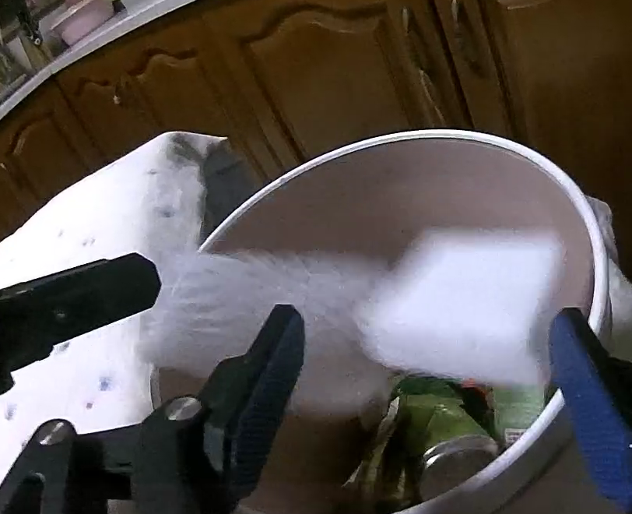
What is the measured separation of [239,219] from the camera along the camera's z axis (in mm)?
265

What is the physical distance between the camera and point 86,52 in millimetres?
1143

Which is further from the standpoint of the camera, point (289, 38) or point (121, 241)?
point (289, 38)

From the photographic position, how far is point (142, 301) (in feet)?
0.491

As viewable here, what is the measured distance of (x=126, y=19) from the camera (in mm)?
932

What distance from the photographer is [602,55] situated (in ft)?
1.538

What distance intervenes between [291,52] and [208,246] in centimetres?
59.3

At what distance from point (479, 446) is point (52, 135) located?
5.284ft

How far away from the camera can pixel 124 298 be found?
0.473 ft

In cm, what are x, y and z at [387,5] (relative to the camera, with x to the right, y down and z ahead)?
(8.7, -34.2, 58.5)

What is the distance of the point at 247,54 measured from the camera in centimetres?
80.6

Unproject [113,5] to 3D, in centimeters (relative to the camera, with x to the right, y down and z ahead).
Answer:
(-94.7, -102.4, 175.6)

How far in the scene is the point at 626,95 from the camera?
1.600 feet

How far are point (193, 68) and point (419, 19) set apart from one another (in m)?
0.535

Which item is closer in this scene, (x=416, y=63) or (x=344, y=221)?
(x=344, y=221)

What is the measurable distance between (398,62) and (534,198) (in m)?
0.507

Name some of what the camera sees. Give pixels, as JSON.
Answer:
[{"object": "net", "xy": [247, 286]}, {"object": "white foam block", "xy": [460, 301]}]

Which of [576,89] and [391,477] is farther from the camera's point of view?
[576,89]
